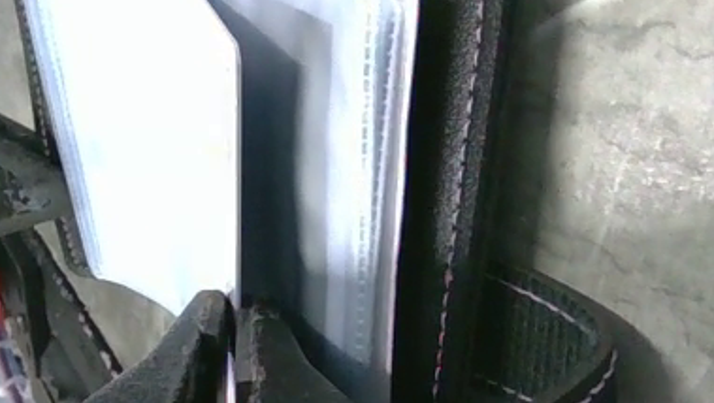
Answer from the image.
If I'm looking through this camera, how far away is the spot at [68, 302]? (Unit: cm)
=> 34.8 centimeters
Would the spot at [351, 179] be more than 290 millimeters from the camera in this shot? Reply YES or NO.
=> NO
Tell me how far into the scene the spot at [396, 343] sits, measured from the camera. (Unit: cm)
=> 12.4 centimeters
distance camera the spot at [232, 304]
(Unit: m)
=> 0.151 meters
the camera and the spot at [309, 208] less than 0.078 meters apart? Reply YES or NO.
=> NO
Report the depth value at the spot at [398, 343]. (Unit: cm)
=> 12.4 centimeters
